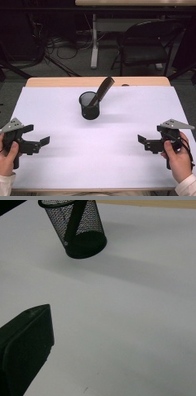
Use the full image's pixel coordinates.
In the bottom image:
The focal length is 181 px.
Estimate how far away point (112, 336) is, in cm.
21.6
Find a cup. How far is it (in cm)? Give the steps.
Pixel: (76, 225)
Endpoints: (56, 231), (99, 218)
Apparent size = √((99 − 56)² + (231 − 218)²) = 45 px
Physical size ≈ 7.5 cm
Distance from the camera = focal length × physical size / apparent size = 181 × 7.5 / 45 = 30.2 cm
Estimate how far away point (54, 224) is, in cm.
28.6
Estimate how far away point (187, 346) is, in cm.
19.3
